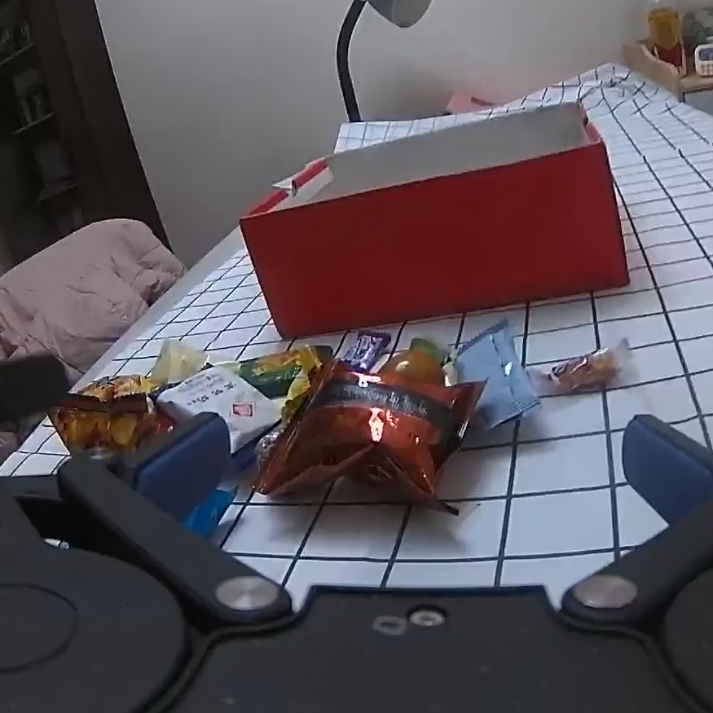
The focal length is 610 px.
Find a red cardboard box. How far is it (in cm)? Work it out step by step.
Pixel: (489, 213)
Endpoints: (250, 255), (613, 191)
Apparent size = √((613 - 250)² + (255 - 191)²) = 369 px
Real size ≈ 27.5 cm
Depth = focal length · real size / apparent size = 610 · 27.5 / 369 = 45.5 cm
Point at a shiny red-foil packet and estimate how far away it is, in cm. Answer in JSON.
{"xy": [385, 429], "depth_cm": 25.6}
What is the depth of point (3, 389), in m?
0.141
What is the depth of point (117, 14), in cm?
133.7
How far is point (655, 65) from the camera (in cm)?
108.9
